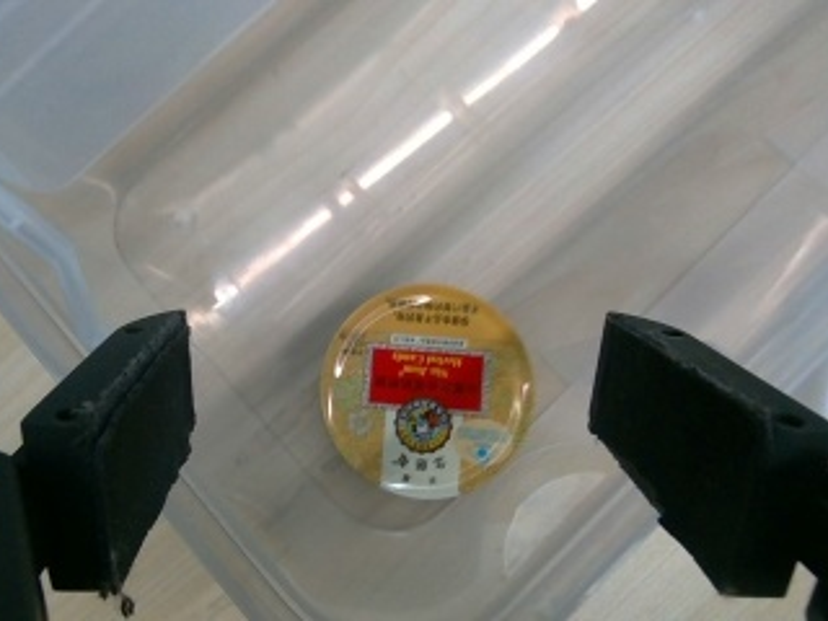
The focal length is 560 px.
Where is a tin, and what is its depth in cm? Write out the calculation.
Pixel: (428, 389)
Opposite edges: (426, 285), (426, 498)
Size in the image = 498 - 285 = 213 px
Real size: about 6.9 cm
Depth = focal length * real size / size in the image = 560 * 6.9 / 213 = 18.1 cm
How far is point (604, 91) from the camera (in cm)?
22.1
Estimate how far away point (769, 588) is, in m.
0.070
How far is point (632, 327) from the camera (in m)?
0.092
